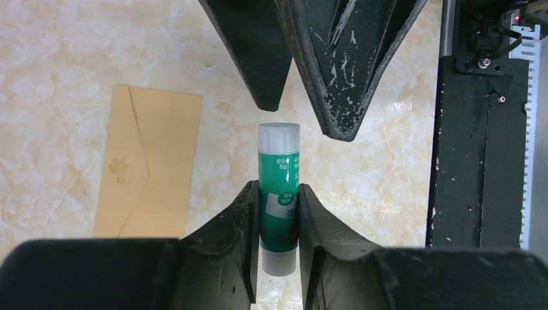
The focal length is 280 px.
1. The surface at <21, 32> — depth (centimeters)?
35.4 cm
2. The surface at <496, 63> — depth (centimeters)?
36.2 cm
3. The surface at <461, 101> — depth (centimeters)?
36.7 cm
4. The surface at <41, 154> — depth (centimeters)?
34.7 cm
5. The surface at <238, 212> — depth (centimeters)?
10.0 cm
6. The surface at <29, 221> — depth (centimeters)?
34.3 cm
